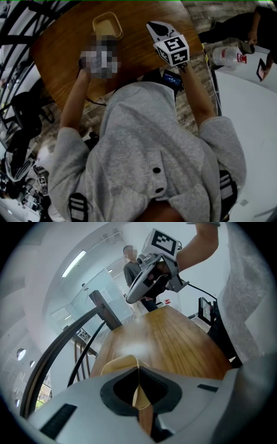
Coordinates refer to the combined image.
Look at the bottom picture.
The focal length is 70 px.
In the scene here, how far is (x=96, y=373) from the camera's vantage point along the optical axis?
291mm

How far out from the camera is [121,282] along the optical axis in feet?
11.970

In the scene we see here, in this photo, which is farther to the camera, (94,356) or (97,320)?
(97,320)

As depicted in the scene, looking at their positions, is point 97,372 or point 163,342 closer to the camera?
point 163,342

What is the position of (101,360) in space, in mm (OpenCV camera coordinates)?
(-228, 162, 360)

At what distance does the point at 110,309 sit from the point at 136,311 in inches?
93.70

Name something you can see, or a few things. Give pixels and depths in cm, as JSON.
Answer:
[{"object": "tan container", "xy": [119, 364], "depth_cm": 16.3}]

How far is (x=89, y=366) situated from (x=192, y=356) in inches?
96.13

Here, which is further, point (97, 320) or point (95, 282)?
point (97, 320)

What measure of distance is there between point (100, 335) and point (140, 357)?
4.074m

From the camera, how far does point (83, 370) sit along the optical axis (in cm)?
141.1

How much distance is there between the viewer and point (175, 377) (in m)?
0.060

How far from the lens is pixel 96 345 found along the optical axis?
2962mm

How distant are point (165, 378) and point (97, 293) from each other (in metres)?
1.358

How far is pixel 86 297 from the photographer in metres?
2.484

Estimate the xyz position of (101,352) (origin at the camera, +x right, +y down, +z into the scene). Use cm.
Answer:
(-27.4, 12.9, 43.7)

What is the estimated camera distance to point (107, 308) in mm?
1071

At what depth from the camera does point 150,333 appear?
1.076 feet
